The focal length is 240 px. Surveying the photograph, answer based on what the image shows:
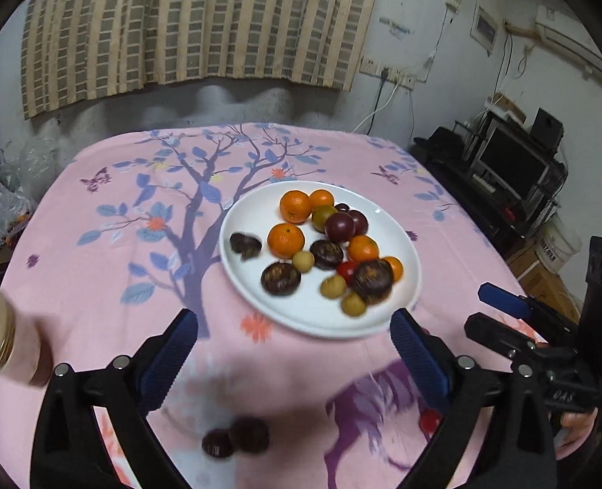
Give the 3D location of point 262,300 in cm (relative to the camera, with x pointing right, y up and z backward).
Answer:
(-3.9, -5.7, -23.8)

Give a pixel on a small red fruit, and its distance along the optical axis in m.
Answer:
(430, 421), 0.167 m

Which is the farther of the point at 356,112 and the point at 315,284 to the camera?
the point at 356,112

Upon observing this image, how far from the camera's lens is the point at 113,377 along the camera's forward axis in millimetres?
52

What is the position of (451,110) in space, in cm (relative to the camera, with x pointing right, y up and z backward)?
(90.0, 78.9, -108.2)

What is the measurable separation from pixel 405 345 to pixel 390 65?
1243 millimetres

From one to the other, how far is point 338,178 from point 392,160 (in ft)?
0.780

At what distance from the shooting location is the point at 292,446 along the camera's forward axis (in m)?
0.156

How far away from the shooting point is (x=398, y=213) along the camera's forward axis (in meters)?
0.425

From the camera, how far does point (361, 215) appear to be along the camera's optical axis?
32.8cm

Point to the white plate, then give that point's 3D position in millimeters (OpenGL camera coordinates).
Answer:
(241, 222), at (-76, 28, -304)

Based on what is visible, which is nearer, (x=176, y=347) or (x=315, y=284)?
(x=176, y=347)

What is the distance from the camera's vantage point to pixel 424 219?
1.394ft

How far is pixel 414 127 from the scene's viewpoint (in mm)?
1142

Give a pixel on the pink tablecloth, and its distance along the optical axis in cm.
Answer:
(111, 268), 22.8 cm

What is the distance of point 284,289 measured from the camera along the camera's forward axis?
0.248 meters

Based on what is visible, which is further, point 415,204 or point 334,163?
point 334,163

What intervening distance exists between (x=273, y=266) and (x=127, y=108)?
964 millimetres

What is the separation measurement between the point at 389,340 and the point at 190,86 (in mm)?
1011

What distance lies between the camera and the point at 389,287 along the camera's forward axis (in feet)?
0.775
